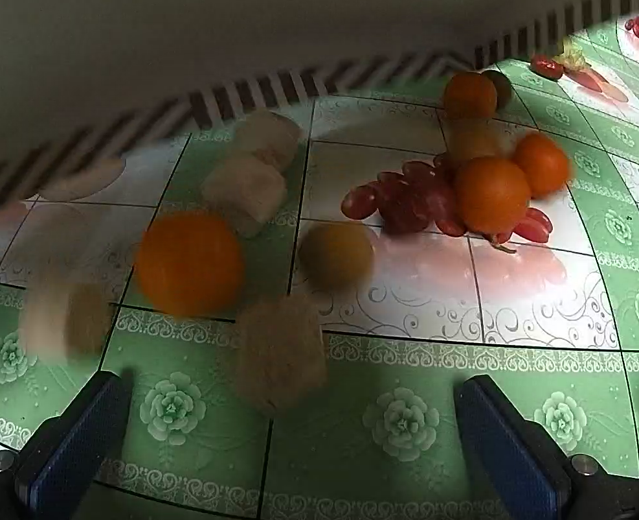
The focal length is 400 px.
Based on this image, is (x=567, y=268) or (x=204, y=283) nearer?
(x=204, y=283)

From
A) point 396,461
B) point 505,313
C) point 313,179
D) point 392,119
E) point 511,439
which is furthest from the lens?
point 392,119

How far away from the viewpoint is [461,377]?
11.9 cm

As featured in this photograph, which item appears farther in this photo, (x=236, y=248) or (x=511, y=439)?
(x=236, y=248)

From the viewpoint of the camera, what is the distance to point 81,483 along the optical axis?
71mm

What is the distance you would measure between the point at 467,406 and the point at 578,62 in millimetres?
331

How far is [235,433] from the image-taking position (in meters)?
0.104

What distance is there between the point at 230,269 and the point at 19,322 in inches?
3.46

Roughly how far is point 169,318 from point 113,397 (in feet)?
0.116

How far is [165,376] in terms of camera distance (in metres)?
0.113

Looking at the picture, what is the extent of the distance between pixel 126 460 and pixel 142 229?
8.9 centimetres

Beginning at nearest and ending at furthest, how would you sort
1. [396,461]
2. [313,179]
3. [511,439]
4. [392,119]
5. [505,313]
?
[511,439] → [396,461] → [505,313] → [313,179] → [392,119]

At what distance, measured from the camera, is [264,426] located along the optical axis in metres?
0.106

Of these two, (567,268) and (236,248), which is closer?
(236,248)

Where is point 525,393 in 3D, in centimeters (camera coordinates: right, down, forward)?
(6.9, 4.4, 11.5)

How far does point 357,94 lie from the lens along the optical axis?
8.34 inches

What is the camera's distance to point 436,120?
201 millimetres

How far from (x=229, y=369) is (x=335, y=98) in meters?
0.157

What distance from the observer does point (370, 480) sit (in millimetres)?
99

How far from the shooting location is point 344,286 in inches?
5.35

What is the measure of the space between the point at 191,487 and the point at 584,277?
168 mm

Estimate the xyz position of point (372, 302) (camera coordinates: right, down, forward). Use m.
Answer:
(0.018, 0.014, 0.133)

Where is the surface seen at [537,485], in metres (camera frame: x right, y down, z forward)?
(0.046, 0.046, 0.064)
